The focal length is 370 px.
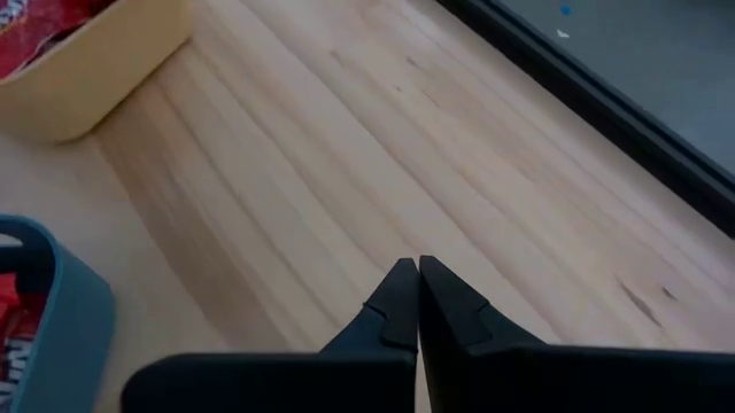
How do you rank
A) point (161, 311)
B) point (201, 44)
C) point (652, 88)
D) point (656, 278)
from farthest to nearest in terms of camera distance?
point (652, 88) → point (201, 44) → point (656, 278) → point (161, 311)

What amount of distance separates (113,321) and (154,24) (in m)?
0.182

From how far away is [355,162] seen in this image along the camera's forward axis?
0.787ft

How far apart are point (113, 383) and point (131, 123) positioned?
0.160 metres

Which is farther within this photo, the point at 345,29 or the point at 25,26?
the point at 345,29

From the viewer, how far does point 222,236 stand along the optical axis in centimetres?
21.3

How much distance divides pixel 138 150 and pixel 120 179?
22mm

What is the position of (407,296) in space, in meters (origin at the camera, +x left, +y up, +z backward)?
(-0.008, -0.018, -0.078)

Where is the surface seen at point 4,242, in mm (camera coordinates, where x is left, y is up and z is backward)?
(177, -16, -179)

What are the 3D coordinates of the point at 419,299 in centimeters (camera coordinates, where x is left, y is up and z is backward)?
(-1.1, -2.0, -8.3)

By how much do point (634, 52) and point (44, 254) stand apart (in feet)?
6.308

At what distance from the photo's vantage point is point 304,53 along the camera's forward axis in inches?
11.05

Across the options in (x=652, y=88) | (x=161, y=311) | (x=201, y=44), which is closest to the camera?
(x=161, y=311)

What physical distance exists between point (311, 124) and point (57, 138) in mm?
152

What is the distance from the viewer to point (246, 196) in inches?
8.86

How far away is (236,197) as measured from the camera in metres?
0.225

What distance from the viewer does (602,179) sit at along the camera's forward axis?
24.5cm

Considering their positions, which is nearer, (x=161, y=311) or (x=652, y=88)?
(x=161, y=311)

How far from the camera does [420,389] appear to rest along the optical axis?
183mm

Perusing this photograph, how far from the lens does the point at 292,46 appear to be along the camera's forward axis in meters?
0.283

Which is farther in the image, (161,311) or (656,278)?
(656,278)

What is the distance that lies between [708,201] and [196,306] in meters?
0.313

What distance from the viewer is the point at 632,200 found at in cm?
23.9
